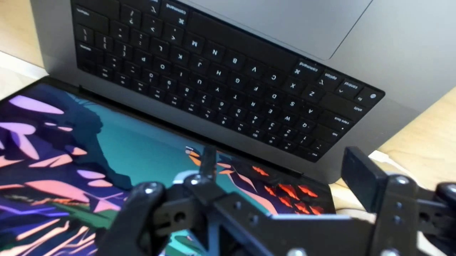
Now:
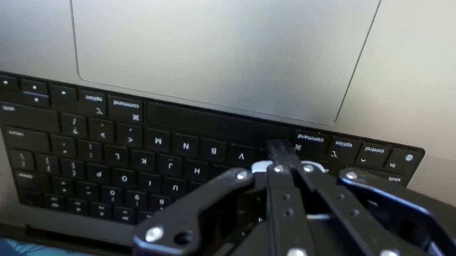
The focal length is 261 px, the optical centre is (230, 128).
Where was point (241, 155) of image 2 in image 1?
[254, 68]
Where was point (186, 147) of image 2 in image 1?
[215, 53]
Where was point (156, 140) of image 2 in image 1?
[193, 42]
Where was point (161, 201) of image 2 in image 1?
[187, 89]
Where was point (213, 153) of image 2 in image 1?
[234, 62]
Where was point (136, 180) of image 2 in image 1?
[171, 70]
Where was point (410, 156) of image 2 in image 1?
[374, 95]
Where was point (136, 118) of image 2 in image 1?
[182, 22]
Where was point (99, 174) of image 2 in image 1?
[143, 59]
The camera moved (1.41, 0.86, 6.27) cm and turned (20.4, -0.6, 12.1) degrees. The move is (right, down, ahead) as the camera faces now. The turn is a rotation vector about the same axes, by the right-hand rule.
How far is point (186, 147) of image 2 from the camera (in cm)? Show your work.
Match in image 1: (215, 53)
Lens distortion: small
Without the rotation = (215, 53) rotated by (-20.4, 0.6, -12.1) degrees = (213, 152)
Disparity in x = 213 - 186 = 27 px
Pixels from centre = 213 - 230 = -17 px
Depth = (focal length × move right - pixels from centre × move ahead) / disparity = (261 × 1.41 - (-17) × 6.27) / 27 = (368.01 - (-106.59)) / 27 = 474.6 / 27 = 17.6 cm
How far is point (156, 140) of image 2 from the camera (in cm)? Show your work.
Match in image 1: (193, 42)
Lens distortion: small
Without the rotation = (193, 42) rotated by (-20.4, 0.6, -12.1) degrees = (191, 146)
Disparity in x = 191 - 156 = 35 px
Pixels from centre = 191 - 230 = -39 px
Depth = (focal length × move right - pixels from centre × move ahead) / disparity = (261 × 1.41 - (-39) × 6.27) / 35 = (368.01 - (-244.53)) / 35 = 612.54 / 35 = 17.5 cm
